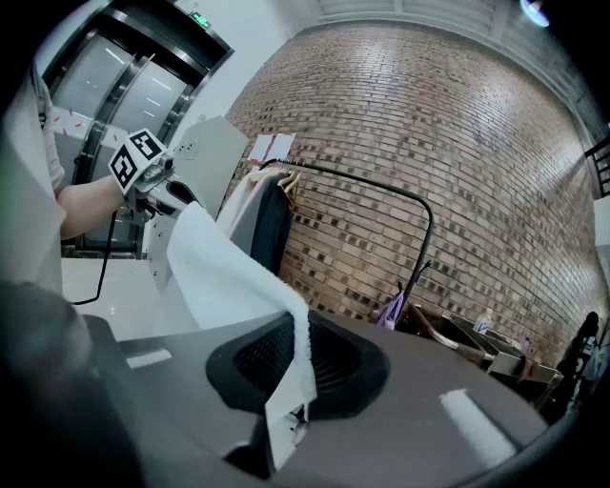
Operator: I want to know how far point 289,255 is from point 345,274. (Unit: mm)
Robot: 411 mm
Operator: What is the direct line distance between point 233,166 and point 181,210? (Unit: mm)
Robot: 1433 mm
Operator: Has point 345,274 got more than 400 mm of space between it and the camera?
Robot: yes
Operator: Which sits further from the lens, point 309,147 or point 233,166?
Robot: point 233,166
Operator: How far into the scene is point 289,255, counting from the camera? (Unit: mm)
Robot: 1027 mm
